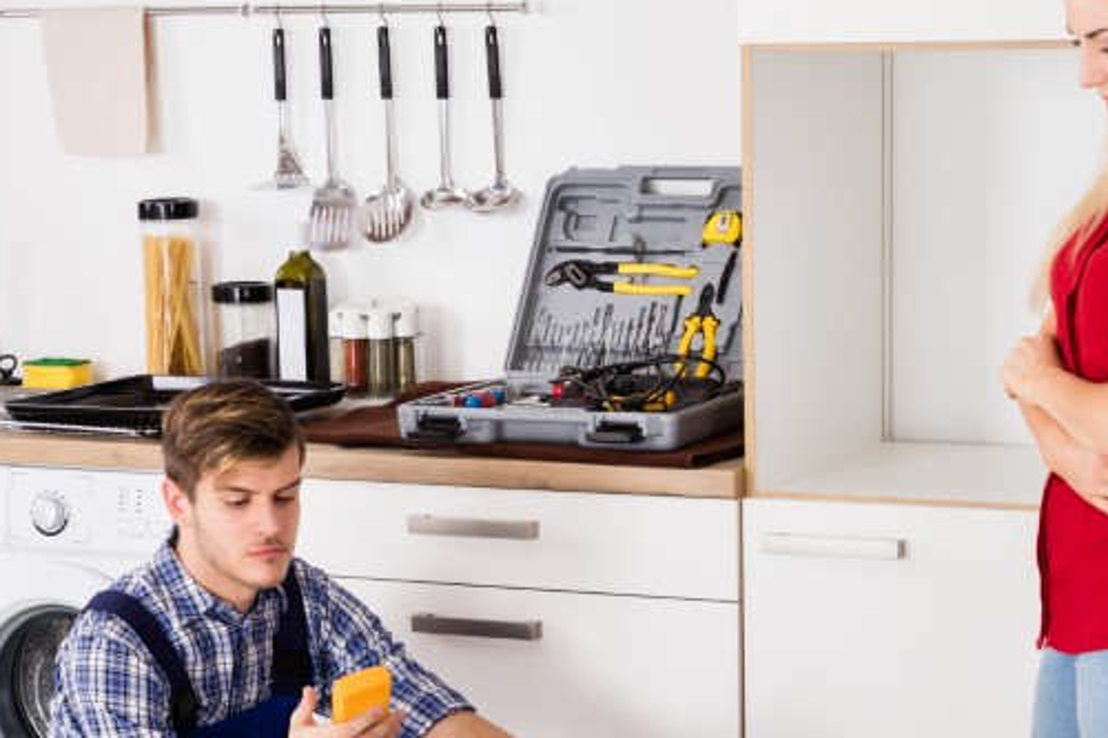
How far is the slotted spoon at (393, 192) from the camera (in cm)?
398.2
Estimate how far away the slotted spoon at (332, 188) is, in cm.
402.0
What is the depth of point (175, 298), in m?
4.109
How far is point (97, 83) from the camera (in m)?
4.141
